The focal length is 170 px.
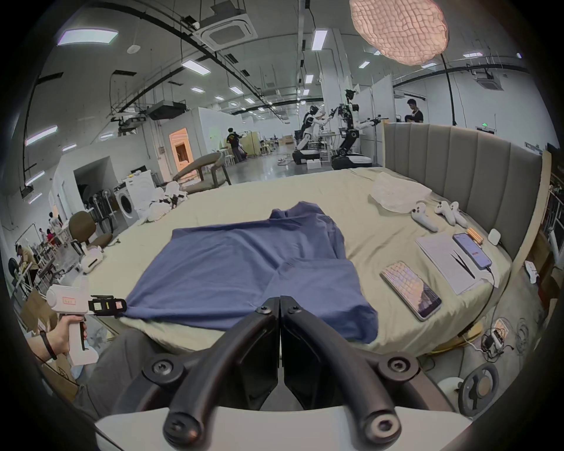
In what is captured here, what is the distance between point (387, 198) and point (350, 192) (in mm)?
214

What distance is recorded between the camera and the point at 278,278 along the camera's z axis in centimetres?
35.6

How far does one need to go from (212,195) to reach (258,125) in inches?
289.72

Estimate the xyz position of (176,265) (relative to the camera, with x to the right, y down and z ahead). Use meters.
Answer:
(-0.328, 0.125, 0.446)

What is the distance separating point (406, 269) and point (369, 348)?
20.6cm

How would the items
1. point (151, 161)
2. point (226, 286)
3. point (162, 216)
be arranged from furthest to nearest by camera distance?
1. point (151, 161)
2. point (162, 216)
3. point (226, 286)

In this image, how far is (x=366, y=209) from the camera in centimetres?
58.1

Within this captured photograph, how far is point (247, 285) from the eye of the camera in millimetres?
356

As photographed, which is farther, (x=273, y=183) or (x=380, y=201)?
(x=273, y=183)

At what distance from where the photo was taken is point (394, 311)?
0.235 metres

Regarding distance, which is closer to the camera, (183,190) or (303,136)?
(183,190)

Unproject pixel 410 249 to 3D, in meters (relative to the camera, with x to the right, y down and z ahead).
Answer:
(0.343, 0.064, 0.359)

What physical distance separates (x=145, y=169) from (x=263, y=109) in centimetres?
615.7

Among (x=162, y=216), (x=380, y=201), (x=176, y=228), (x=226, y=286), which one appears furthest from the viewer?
(x=162, y=216)

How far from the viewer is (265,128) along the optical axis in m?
6.859

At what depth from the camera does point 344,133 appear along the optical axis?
7.987ft

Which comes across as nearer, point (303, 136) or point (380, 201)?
point (380, 201)

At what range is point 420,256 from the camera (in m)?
0.330

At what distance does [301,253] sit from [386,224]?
0.299 m

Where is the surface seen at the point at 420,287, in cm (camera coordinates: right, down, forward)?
(29.1, 13.0, 25.4)

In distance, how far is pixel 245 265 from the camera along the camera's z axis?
0.417m

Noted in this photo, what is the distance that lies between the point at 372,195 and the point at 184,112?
8.470m

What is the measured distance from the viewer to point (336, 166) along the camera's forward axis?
2.609 m
